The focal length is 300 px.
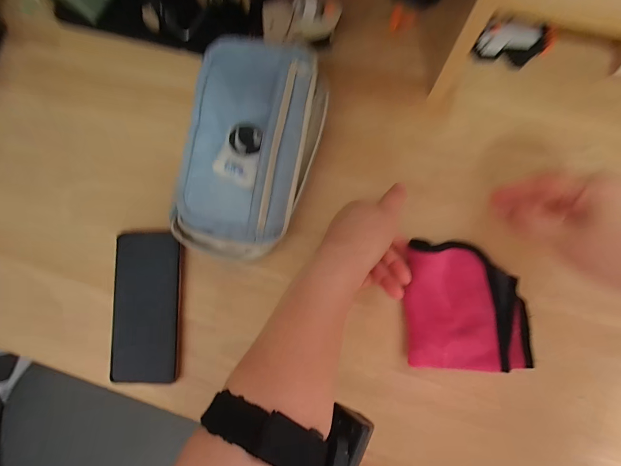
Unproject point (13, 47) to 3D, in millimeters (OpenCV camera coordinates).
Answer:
(-378, -236, 378)

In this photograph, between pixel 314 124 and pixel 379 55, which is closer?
pixel 314 124

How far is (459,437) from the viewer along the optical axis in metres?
0.294

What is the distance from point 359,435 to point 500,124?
1.097 ft

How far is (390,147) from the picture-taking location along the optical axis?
1.067 ft

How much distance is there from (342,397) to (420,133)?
285mm

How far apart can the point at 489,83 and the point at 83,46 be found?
492 millimetres

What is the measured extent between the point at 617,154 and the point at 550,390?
247mm

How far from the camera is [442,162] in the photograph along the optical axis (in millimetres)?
324

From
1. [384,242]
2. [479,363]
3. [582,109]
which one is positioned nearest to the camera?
[384,242]

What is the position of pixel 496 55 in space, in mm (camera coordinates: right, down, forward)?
(202, -193, 321)

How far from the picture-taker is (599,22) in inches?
8.25

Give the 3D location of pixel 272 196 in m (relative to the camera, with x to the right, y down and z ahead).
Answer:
(-0.037, -0.035, 0.286)

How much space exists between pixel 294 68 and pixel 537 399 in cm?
39.5

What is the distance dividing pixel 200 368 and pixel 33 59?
0.434 metres

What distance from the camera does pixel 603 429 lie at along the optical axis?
276 millimetres

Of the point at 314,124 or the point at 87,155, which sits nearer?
the point at 314,124

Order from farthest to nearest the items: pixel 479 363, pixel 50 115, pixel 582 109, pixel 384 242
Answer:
1. pixel 50 115
2. pixel 582 109
3. pixel 479 363
4. pixel 384 242

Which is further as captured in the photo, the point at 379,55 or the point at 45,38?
the point at 45,38

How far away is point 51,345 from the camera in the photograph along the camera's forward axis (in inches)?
12.94

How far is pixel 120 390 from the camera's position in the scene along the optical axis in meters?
0.312

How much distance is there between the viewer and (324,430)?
18.3cm

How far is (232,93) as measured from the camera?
28.8 cm
